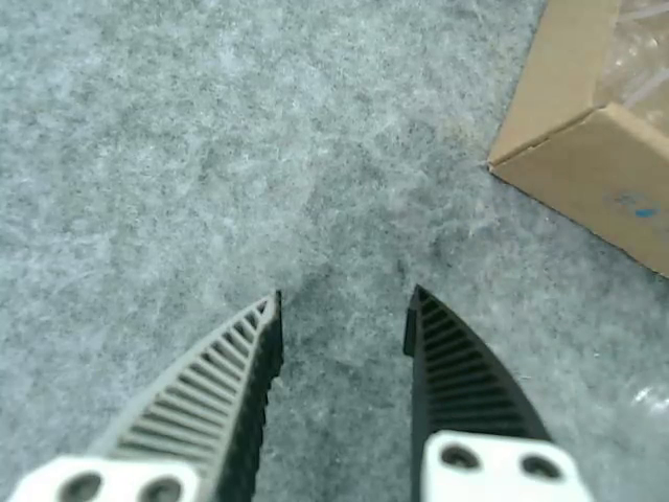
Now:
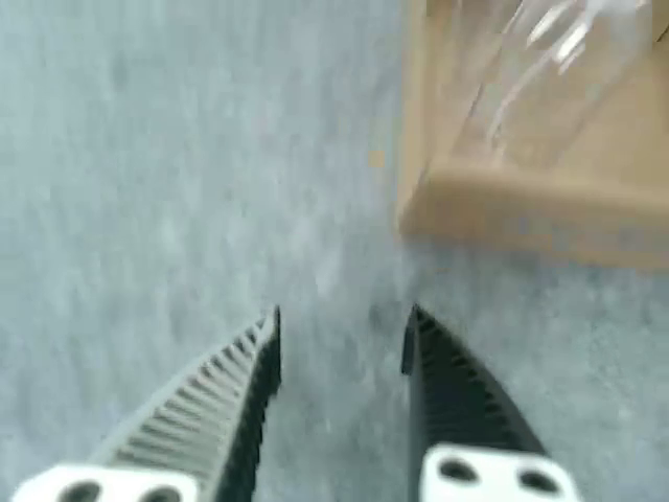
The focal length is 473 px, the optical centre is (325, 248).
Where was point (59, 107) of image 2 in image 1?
out of view
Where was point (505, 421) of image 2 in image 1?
on the gripper
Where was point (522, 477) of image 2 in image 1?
on the gripper
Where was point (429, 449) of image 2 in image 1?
on the gripper
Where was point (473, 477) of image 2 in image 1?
on the gripper
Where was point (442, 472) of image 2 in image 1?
on the gripper
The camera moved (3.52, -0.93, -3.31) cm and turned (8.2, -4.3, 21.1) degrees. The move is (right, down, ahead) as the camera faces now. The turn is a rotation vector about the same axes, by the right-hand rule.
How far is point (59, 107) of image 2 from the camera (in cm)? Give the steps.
In image 1: out of view, so can't triangulate
Depth ≈ 20.4 cm
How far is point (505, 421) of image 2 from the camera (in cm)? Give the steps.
In image 1: it moves with the camera, so can't triangulate
Depth ≈ 8.7 cm
